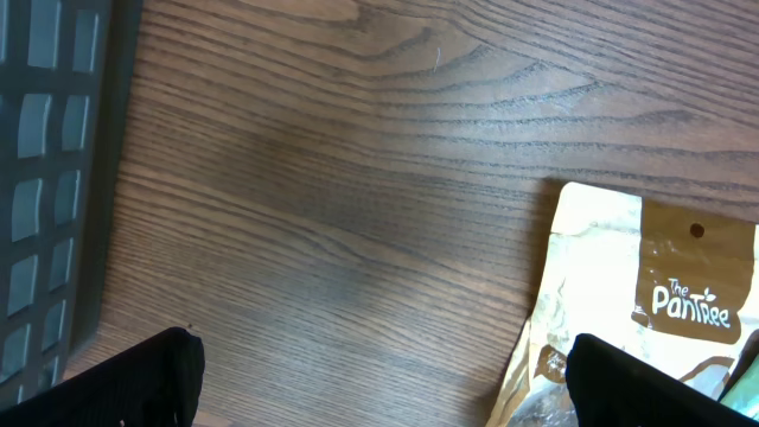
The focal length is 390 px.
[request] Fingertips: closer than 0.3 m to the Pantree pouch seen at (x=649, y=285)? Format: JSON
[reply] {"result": true}
